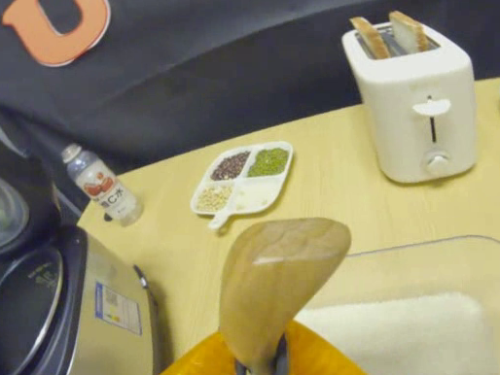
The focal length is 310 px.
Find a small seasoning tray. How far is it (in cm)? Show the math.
Pixel: (240, 186)
Opposite edges: (190, 204), (292, 159)
Apparent span = sqrt((292 - 190)**2 + (204 - 159)**2) = 111 px
Real span ~ 18.5 cm
Distance from the camera = focal length * real span / apparent span = 310 * 18.5 / 111 = 51.7 cm
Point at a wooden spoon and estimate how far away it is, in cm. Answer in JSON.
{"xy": [288, 251], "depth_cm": 8.2}
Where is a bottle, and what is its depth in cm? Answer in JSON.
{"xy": [89, 171], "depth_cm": 46.0}
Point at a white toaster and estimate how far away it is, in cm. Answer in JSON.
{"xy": [418, 90], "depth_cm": 25.8}
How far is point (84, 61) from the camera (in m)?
0.59
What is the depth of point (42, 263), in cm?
28.1
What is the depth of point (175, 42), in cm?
57.6
